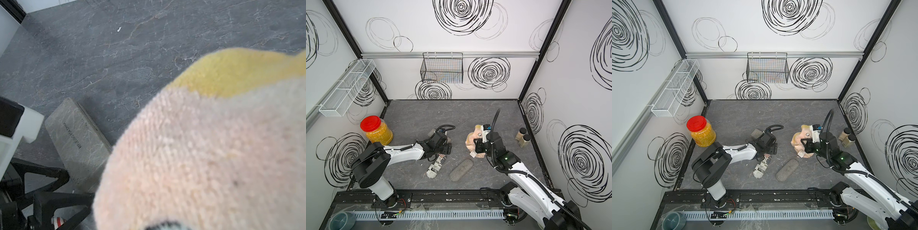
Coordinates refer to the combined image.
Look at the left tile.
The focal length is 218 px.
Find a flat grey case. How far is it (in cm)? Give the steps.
Location: (78, 143)
Endpoints: (58, 155), (102, 134)
Size in the image = √((102 - 58)² + (155 - 134)²) = 49 px
Physical size ≈ 7.8 cm
Depth = focal length · physical size / size in the image = 218 · 7.8 / 49 = 34.7 cm
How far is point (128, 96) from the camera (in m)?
0.379
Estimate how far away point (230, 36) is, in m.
0.341
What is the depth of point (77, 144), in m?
0.335
